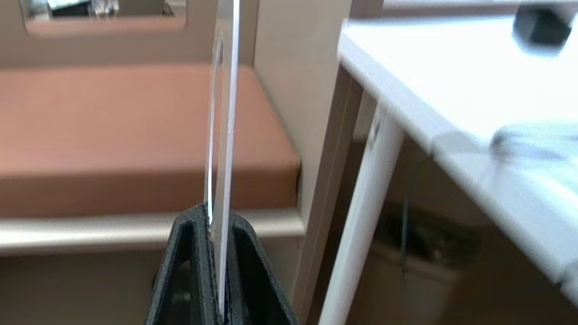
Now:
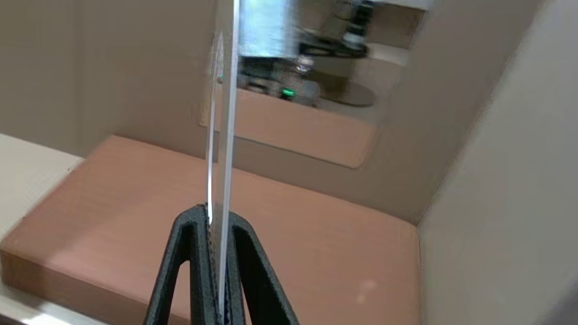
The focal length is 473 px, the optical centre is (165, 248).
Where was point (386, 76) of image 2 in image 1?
out of view
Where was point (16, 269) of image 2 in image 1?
out of view
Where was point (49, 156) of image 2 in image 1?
out of view
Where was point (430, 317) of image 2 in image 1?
[284, 112]
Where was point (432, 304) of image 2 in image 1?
[282, 101]
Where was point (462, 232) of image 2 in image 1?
[283, 29]
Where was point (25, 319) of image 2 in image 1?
out of view
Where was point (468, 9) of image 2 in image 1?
out of view
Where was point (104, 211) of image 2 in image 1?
out of view
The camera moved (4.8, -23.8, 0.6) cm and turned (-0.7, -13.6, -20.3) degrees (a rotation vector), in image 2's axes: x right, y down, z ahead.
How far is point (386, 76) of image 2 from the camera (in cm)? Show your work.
In image 1: out of view, so can't triangulate
Estimated depth ≈ 83.9 cm
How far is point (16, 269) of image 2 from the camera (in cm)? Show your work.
In image 1: out of view, so can't triangulate
Estimated depth ≈ 80.0 cm
